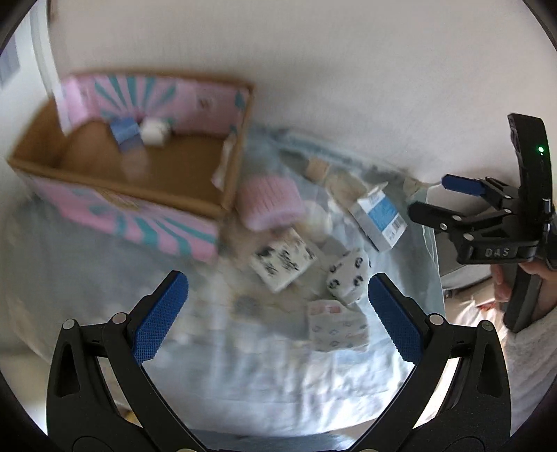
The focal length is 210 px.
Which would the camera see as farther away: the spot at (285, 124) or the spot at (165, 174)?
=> The spot at (285, 124)
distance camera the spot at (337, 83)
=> 0.226 m
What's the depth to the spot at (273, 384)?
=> 0.181 m
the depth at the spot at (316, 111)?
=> 0.270 m
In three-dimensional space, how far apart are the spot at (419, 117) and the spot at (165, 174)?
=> 0.351 m
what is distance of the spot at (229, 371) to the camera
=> 0.177 m
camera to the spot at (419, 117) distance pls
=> 0.221 m
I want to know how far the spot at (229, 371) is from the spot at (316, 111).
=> 0.339 m
